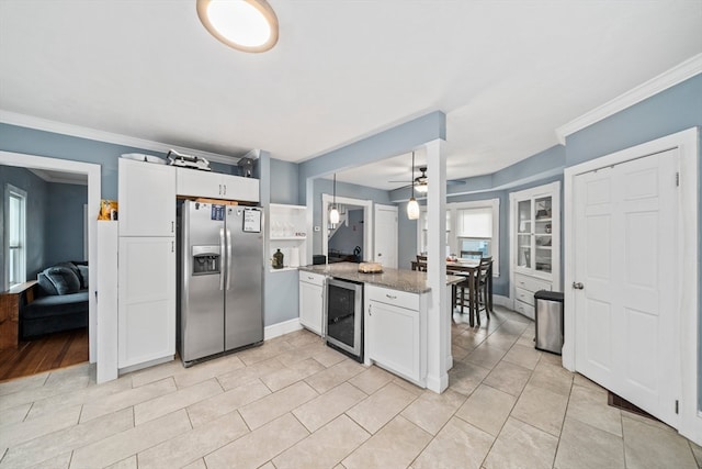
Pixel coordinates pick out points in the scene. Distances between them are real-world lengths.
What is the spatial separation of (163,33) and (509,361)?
13.1 ft

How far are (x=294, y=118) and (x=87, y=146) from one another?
2306 millimetres

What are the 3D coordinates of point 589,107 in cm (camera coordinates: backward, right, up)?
(-228, 210, 112)

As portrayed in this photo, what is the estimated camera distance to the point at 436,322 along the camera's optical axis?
7.64ft

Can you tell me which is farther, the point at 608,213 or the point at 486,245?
the point at 486,245

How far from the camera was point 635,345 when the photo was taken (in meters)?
2.10

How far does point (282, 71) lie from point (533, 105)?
216cm

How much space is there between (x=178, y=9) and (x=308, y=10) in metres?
0.65

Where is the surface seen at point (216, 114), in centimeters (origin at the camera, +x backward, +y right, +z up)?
(-243, -126, 112)

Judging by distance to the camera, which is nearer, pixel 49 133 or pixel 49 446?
pixel 49 446

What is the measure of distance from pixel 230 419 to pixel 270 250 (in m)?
2.10

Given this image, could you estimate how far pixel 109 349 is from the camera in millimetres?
2482

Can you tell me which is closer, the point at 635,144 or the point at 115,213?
the point at 635,144

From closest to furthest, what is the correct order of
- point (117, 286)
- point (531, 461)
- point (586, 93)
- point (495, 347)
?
point (531, 461), point (586, 93), point (117, 286), point (495, 347)

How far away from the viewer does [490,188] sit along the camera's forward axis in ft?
16.1

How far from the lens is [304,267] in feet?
12.4

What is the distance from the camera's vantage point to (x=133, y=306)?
8.70 ft

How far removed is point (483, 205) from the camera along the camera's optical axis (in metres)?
5.29

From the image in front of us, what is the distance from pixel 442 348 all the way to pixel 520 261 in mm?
3284

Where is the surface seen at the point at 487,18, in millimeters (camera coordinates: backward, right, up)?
(-1345, 708, 1120)

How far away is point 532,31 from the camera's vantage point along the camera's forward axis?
4.69 ft

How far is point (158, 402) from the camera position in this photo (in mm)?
2166

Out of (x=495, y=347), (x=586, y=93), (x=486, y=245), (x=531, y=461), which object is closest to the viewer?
(x=531, y=461)
